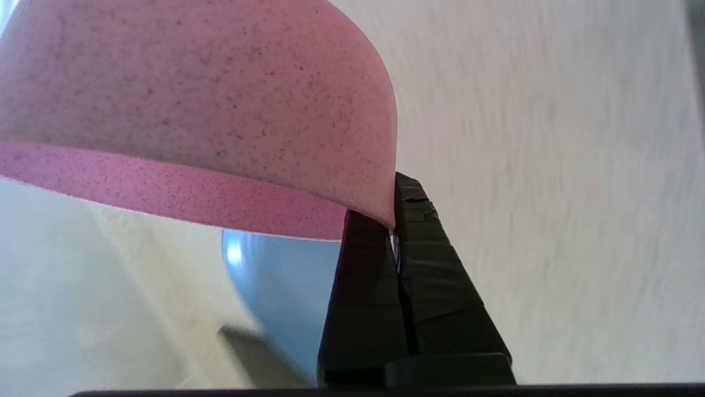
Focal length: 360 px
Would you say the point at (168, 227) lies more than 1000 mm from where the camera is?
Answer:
No
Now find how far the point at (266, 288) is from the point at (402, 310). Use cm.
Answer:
My estimate is 31.0 cm.
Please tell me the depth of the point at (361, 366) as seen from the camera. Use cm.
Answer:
6.5 cm.
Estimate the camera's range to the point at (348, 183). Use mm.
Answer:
Close to 88 mm.
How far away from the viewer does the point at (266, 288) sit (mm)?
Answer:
Depth: 367 mm.
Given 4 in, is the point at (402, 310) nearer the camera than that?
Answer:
Yes
